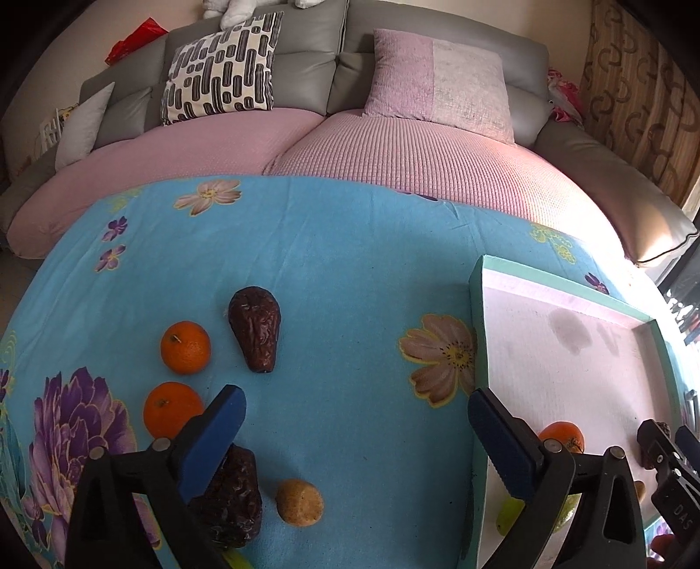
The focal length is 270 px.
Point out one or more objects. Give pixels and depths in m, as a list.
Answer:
- tan round fruit (301, 501): 0.098 m
- sofa (394, 145): 0.390 m
- dark wrinkled fruit (234, 504): 0.089 m

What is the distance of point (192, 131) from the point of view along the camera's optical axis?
452 mm

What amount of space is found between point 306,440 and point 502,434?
0.334 ft

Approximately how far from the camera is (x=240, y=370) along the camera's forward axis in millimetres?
156

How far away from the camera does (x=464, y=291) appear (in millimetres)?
212

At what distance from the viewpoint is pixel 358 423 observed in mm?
143

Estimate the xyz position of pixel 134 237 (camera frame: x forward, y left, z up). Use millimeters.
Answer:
(220, 249, 81)

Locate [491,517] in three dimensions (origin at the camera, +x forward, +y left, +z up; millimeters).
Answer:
(106, -80, -121)

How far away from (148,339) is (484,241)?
0.321 meters

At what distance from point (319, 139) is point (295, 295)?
1.218ft

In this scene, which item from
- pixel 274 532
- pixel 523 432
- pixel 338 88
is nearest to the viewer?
pixel 523 432

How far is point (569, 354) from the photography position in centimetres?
17.5

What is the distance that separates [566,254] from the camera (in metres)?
0.264

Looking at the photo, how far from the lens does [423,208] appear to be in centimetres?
27.6

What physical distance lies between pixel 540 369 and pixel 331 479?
167 mm

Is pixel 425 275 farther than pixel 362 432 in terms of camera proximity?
Yes

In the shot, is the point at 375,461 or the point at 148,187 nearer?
the point at 375,461

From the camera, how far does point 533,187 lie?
14.38 inches
